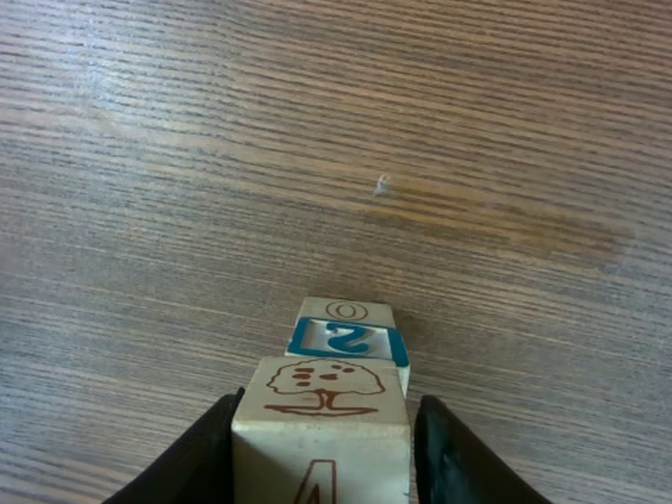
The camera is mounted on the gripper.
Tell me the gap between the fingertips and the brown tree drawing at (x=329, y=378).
9 millimeters
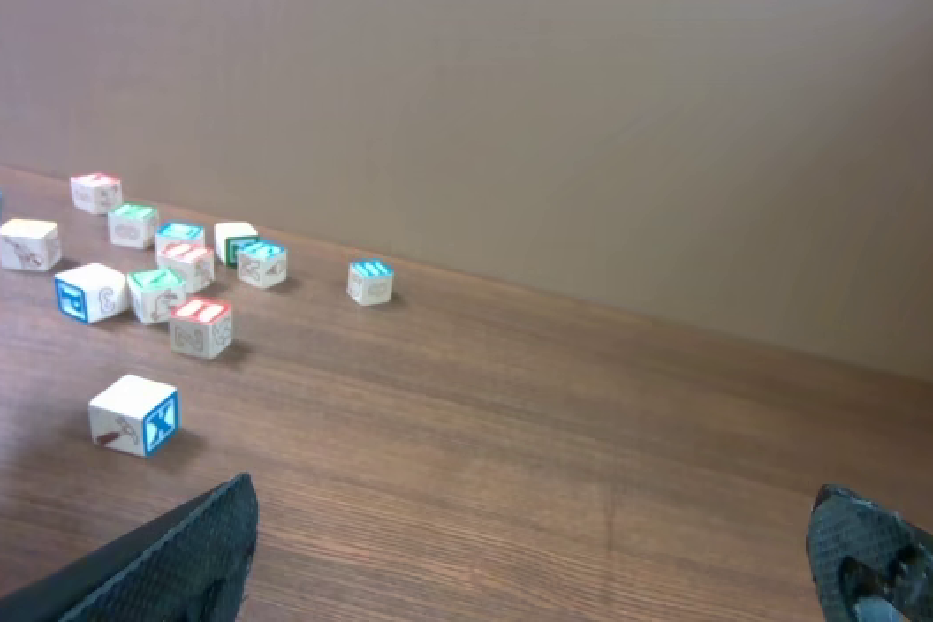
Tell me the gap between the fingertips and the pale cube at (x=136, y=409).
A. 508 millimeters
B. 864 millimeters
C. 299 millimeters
C
